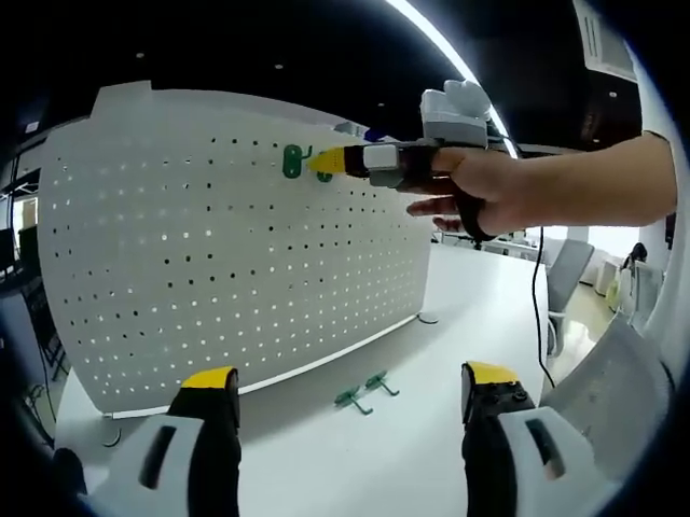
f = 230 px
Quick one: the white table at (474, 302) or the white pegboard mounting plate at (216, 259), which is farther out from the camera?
white table

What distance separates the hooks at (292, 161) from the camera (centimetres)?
26.1

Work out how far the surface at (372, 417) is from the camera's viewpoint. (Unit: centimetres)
25.2

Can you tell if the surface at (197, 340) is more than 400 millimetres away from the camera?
nope

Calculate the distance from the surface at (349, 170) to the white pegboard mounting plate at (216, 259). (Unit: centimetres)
17.5

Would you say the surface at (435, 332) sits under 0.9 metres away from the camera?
yep

